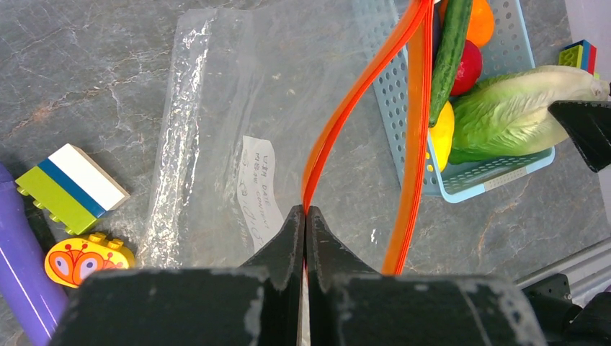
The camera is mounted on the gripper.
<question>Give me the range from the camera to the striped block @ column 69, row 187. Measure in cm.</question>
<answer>It's 26.1 cm away.</answer>
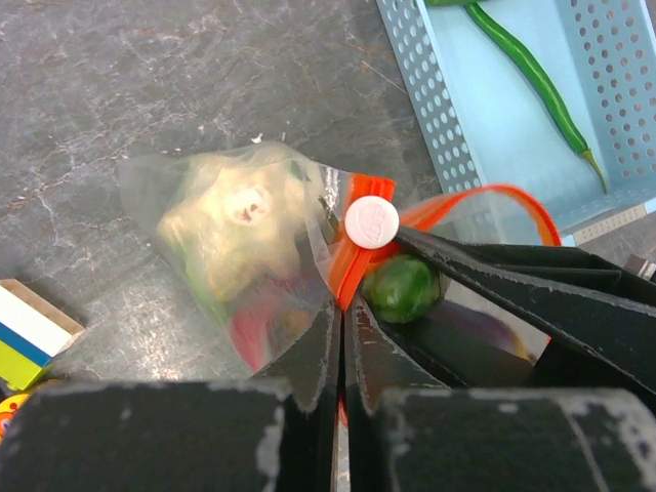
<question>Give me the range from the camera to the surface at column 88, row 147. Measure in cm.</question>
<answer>It's 35.5 cm away.</answer>
